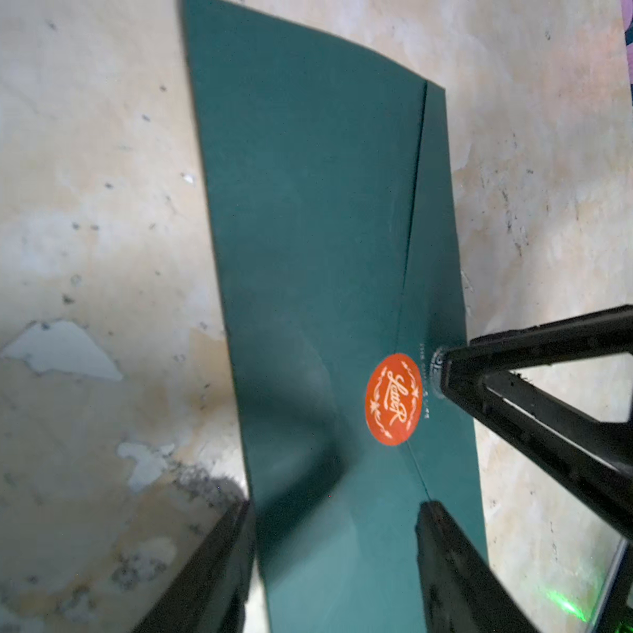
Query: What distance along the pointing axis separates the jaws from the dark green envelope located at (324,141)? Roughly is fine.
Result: 6 cm
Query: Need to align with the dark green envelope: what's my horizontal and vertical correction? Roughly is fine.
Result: 1 cm to the left and 8 cm up
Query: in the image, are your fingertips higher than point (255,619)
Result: yes
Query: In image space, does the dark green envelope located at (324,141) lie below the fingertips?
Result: no
